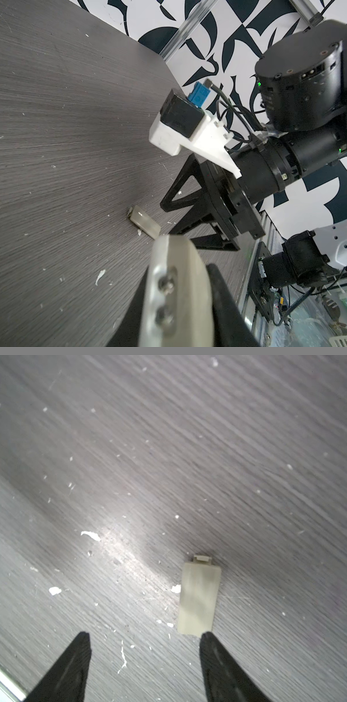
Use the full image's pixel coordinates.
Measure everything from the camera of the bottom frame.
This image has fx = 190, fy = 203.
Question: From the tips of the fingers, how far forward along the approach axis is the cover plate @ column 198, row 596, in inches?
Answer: I'd say 1.4 in.

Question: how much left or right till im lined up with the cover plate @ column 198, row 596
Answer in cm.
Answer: 3.6 cm to the right or so.

